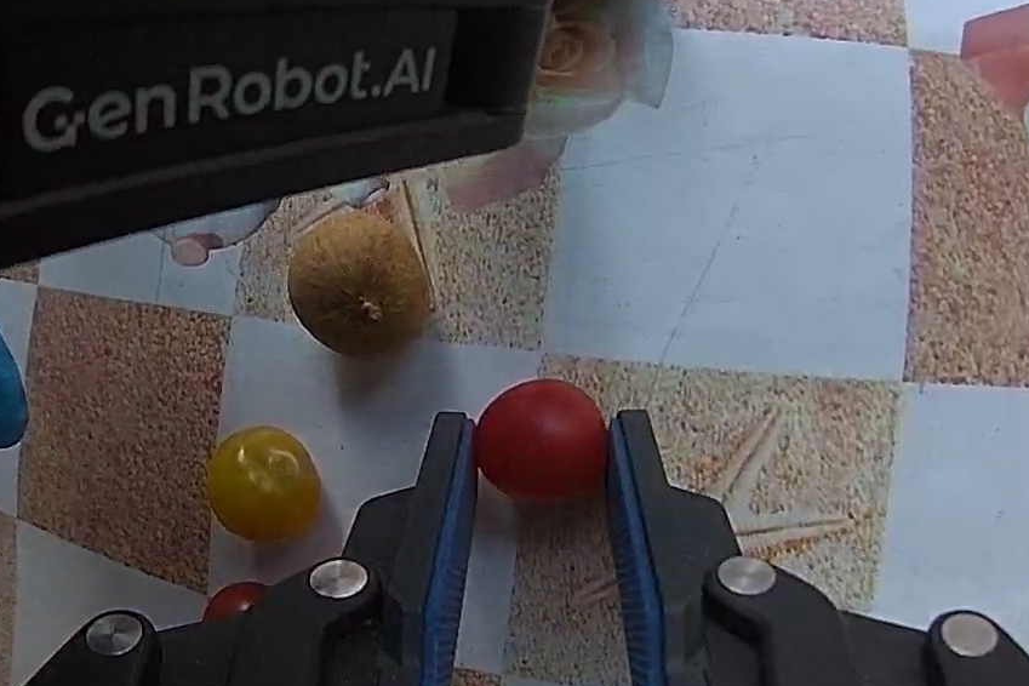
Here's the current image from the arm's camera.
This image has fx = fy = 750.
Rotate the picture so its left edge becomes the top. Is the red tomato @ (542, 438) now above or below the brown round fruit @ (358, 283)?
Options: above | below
below
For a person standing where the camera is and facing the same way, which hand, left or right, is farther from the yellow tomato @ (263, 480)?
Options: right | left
right
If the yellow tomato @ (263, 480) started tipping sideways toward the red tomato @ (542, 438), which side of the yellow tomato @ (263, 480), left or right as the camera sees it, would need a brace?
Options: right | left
right
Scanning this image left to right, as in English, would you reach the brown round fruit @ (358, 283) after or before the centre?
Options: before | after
before
